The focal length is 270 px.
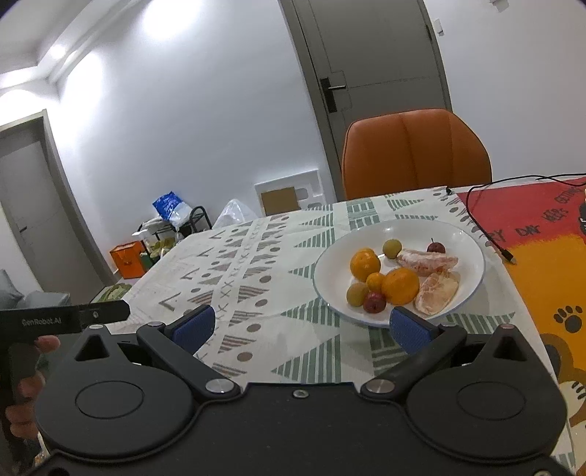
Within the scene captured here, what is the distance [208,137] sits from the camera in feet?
5.77

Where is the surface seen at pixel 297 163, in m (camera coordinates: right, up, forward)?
(-0.023, 0.525, 1.770)

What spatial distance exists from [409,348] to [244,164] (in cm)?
186.9

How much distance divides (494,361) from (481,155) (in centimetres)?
82.5

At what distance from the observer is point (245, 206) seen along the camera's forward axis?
6.069ft

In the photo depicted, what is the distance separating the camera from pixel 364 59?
4.489ft

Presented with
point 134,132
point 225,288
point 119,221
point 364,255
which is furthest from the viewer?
point 119,221

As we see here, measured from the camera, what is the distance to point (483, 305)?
244 mm

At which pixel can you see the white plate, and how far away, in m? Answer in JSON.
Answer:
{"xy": [473, 253], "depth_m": 0.277}

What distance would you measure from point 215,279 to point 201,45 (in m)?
1.80

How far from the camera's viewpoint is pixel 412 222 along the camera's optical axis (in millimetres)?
370

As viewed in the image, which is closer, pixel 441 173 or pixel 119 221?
pixel 441 173

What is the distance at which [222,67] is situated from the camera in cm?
150.0

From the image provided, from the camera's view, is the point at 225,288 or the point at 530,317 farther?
the point at 225,288

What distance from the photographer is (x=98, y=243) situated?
2259 mm

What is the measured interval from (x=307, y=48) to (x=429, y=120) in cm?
110.4

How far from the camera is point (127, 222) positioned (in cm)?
219.2

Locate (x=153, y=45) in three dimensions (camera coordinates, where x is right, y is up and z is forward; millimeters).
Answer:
(-1103, 1469, 1426)
